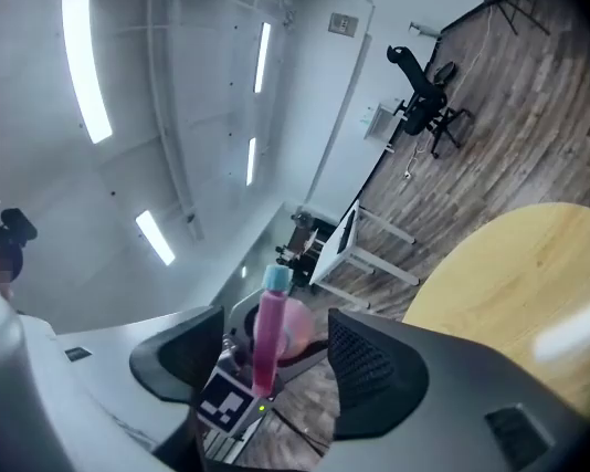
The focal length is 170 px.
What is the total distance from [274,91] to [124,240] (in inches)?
210.65

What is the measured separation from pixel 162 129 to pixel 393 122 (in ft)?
16.669

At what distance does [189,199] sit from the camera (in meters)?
3.277

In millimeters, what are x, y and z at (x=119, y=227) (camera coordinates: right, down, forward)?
(-3015, -103, 1973)

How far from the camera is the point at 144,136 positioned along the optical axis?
68.50 inches

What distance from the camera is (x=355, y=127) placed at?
3.920 meters

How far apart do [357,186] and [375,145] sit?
1.409 meters

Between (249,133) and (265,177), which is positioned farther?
(265,177)

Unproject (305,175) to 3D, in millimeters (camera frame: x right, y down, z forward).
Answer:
(389, -2093, 5534)

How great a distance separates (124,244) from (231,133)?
348.7cm

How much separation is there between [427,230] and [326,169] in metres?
4.028

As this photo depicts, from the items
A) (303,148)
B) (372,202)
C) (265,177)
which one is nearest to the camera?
(372,202)

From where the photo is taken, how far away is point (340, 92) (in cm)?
337.3

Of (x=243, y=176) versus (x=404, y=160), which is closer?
(x=404, y=160)

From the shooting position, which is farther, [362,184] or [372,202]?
[362,184]

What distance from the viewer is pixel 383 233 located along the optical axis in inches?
109.60

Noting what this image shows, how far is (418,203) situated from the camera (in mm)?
2036

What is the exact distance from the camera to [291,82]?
350.0 cm

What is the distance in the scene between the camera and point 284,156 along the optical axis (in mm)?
5255

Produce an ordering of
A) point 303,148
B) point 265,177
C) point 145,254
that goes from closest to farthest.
point 145,254 → point 303,148 → point 265,177

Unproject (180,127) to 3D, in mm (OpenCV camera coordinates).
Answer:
(-1950, -1883, 2136)

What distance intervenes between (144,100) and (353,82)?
446.8 cm

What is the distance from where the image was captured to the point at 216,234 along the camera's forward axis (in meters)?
4.868
